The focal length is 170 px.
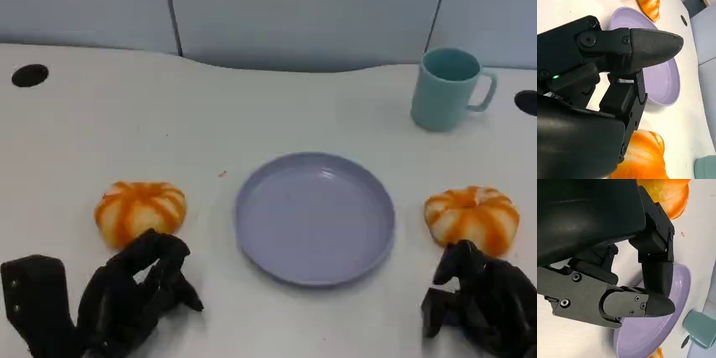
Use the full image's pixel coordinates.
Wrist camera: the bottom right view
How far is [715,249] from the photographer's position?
0.458m

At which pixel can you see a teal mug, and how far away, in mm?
(702, 328), 459 mm

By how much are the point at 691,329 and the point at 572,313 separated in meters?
0.480

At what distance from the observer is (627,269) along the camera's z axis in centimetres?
23.4

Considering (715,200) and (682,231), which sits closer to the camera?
(682,231)

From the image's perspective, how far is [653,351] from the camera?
34.7cm

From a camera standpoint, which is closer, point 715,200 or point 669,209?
point 669,209

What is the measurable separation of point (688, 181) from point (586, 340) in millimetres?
229

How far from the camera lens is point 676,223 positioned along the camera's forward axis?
27.0 centimetres

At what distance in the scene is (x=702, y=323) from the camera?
1.526ft

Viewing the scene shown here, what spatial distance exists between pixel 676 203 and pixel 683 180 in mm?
27

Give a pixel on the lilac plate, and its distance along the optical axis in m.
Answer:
(650, 339), 0.356 m

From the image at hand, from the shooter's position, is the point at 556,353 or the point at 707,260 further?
the point at 707,260

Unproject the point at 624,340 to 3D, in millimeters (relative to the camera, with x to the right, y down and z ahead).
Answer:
(-3, 125, 296)

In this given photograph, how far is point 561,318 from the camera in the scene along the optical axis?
19.1 cm

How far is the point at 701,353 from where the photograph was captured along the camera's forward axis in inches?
26.93

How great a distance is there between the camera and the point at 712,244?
42.5cm

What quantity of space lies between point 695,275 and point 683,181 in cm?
29.7

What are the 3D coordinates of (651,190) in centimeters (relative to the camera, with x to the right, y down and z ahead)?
(2.6, -7.9, 17.4)
